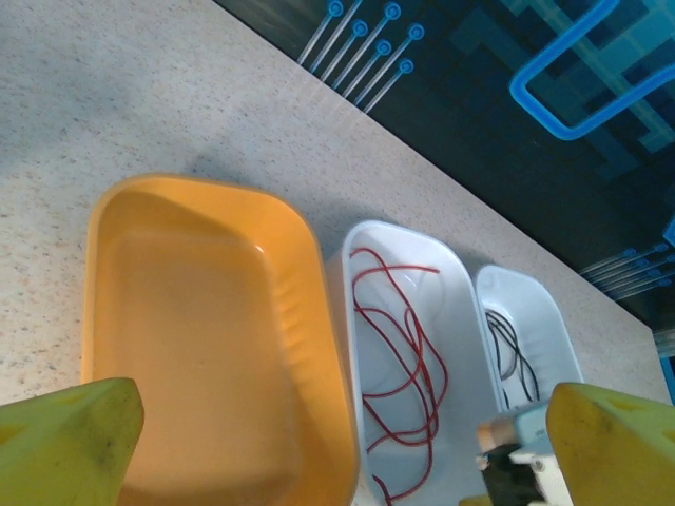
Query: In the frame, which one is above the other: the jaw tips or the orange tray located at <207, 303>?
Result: the orange tray located at <207, 303>
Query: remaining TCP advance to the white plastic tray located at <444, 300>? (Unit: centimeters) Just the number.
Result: 30.8
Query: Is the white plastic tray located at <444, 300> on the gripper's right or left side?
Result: right
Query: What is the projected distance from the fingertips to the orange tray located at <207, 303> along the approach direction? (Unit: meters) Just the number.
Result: 0.203
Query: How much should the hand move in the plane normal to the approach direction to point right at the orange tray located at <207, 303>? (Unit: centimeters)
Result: left: 10.8, then down: 11.1
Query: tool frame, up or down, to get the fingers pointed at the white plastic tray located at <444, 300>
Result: down
